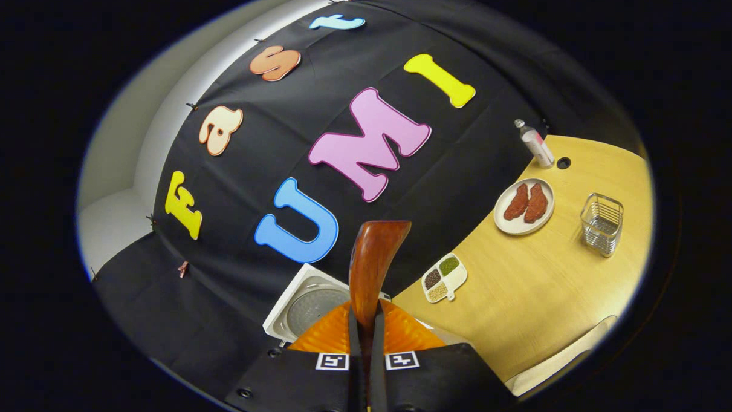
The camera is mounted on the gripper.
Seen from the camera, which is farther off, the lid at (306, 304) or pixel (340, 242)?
Pixel (340, 242)
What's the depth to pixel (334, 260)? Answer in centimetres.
73.9 centimetres
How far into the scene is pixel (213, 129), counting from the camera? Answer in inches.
23.0 inches
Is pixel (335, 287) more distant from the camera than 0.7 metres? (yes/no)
No
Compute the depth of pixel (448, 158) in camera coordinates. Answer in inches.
24.7 inches
